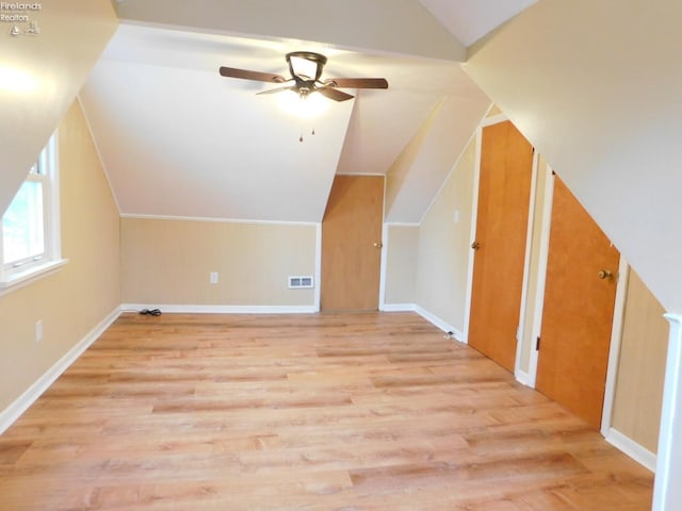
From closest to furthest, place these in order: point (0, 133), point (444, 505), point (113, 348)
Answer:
point (0, 133) < point (444, 505) < point (113, 348)

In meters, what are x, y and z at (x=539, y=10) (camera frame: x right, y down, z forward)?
(0.66, -0.82, 1.44)

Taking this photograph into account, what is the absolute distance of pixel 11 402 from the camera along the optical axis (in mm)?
2326

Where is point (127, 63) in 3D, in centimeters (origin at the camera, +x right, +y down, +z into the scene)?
(-147, -133, 296)

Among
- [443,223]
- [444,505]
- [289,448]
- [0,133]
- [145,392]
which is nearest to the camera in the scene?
[0,133]

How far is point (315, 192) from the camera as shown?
4.37 metres

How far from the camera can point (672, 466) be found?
1.47 meters

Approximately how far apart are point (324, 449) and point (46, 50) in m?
2.02

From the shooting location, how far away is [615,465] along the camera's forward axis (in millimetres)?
2158

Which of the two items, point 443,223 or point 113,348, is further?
point 443,223

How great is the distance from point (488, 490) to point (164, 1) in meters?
2.47

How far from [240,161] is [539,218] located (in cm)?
256

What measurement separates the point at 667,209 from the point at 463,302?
2.85 m

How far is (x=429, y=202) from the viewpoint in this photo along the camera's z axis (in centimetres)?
468

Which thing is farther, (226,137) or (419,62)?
(226,137)

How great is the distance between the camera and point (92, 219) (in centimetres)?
361

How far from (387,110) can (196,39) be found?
6.13ft

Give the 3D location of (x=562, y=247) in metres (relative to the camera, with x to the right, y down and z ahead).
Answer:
(1.43, -0.05, 2.78)

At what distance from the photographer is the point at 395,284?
5.04 metres

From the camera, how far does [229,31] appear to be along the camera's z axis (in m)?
1.72

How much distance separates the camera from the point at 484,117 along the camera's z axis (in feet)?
12.1

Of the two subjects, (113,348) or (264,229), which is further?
(264,229)

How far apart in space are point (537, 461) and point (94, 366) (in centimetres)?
294
